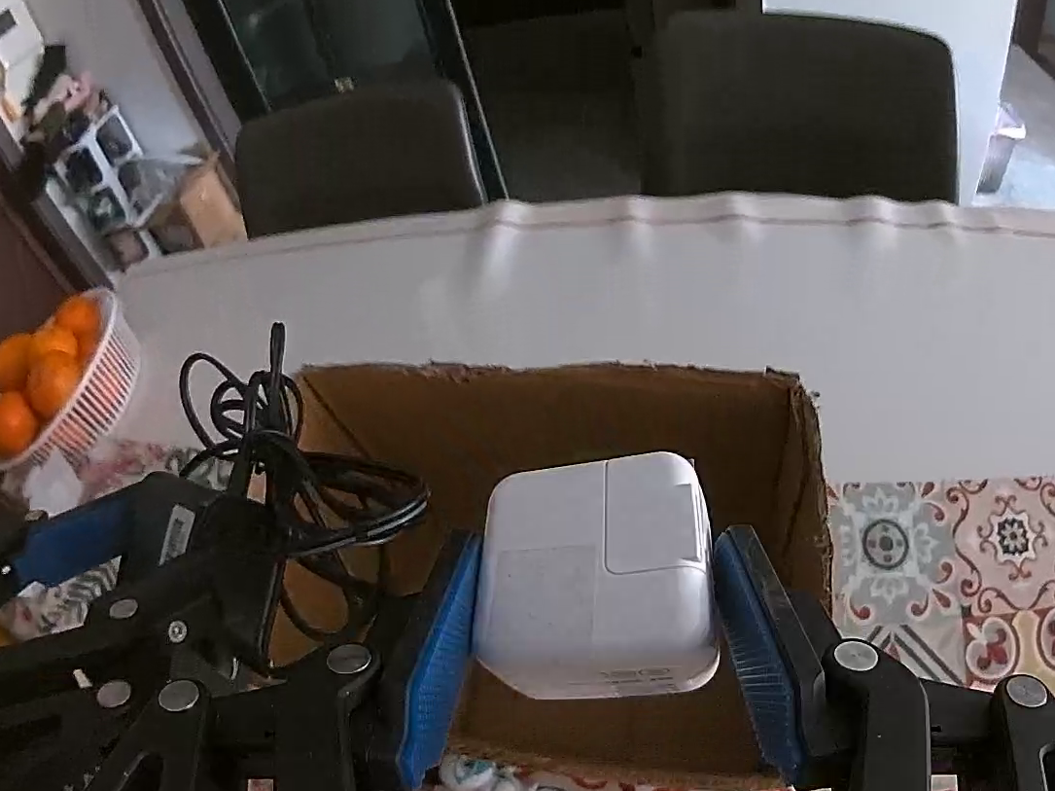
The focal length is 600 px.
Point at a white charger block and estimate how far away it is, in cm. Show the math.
Location: (597, 586)
Edges: (480, 585), (710, 569)
Apparent span = √((710 − 480)² + (585 − 569)²) = 231 px
Actual span ≈ 4.2 cm
Depth = focal length × actual span ÷ apparent span = 600 × 4.2 ÷ 231 = 10.9 cm
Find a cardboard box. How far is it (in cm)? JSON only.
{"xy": [451, 423], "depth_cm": 26.5}
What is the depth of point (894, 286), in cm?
44.3
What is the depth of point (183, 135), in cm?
141.0
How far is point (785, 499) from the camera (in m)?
0.25
